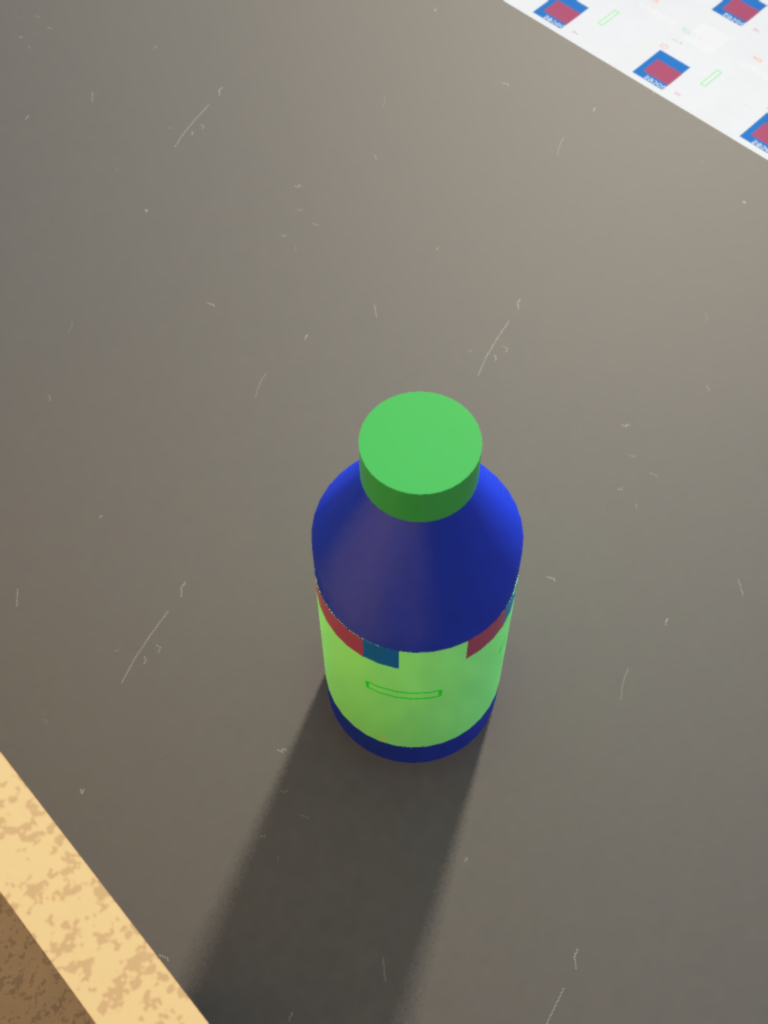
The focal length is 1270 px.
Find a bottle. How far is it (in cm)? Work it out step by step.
Position in the image: (415, 581)
Edges: (313, 560), (514, 593)
Span in pixels = √((514 − 313)² + (593 − 560)²) = 204 px
Physical span ≈ 5.6 cm
Distance from the camera = focal length × physical span / span in pixels = 1270 × 5.6 / 204 = 34.9 cm
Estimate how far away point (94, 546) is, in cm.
46.2
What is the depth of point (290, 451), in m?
0.483
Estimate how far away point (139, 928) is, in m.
0.393
